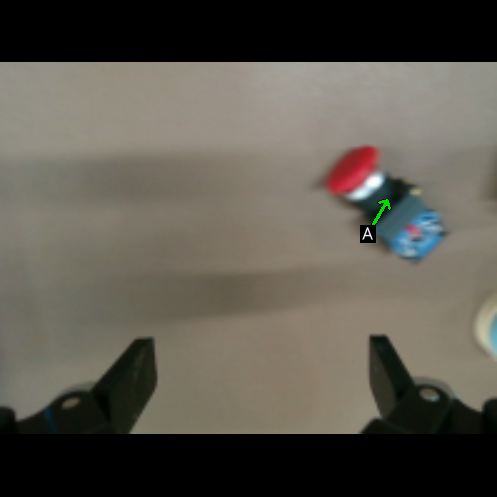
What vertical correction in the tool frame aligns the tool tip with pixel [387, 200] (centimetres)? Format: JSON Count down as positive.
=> {"down_cm": -5.9}
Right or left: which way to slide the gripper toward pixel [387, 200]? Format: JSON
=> {"value": "right"}
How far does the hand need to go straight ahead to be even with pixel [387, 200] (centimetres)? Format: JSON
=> {"value_cm": 6.6}
